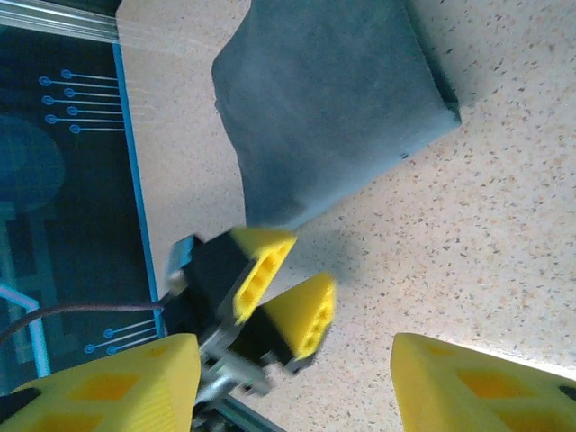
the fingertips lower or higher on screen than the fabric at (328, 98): lower
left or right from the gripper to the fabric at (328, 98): right
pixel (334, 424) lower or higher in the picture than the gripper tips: lower
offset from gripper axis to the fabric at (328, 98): right 3cm and up 4cm
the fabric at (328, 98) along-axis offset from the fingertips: 20cm
